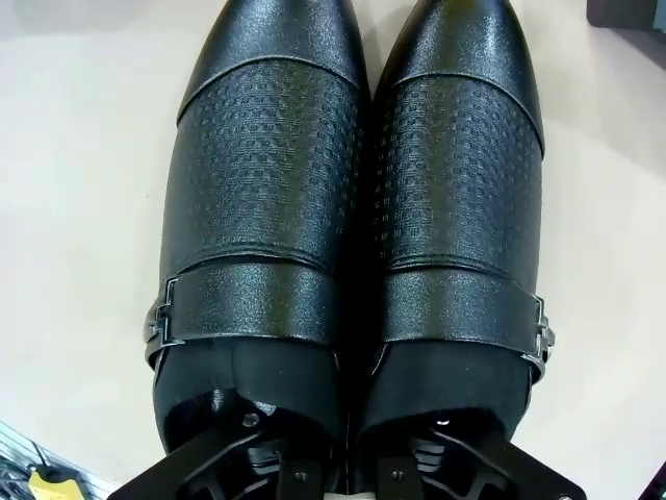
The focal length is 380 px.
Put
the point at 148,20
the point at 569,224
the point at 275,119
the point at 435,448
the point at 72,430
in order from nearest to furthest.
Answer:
the point at 435,448 → the point at 275,119 → the point at 148,20 → the point at 569,224 → the point at 72,430

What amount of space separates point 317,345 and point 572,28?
0.715ft

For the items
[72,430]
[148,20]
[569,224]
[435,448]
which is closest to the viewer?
[435,448]

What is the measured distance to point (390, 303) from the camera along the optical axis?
106 mm

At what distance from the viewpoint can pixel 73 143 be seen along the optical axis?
0.571ft

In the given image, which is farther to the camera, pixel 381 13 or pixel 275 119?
pixel 381 13

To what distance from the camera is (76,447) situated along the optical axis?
0.740 ft

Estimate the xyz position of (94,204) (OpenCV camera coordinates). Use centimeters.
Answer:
(-13.5, -3.0, 18.2)

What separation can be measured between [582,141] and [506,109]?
9.3 centimetres

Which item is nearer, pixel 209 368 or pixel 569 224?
pixel 209 368

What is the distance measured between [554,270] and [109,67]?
0.276 m

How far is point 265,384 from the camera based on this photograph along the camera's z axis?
0.091 metres

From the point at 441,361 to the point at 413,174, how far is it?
0.189ft

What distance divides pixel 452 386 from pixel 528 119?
0.105m

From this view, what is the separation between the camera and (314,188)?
0.111 meters

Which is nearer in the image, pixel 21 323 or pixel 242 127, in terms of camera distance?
pixel 242 127

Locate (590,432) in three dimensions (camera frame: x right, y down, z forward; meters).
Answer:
(0.199, 0.136, 0.221)

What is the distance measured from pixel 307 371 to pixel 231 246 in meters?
0.041

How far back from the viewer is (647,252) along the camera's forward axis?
0.615ft

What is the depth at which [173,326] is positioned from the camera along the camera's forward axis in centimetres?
10.3

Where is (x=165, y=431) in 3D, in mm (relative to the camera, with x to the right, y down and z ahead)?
(-52, 54, 100)

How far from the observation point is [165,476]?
0.238ft

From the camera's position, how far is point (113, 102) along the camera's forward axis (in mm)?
169
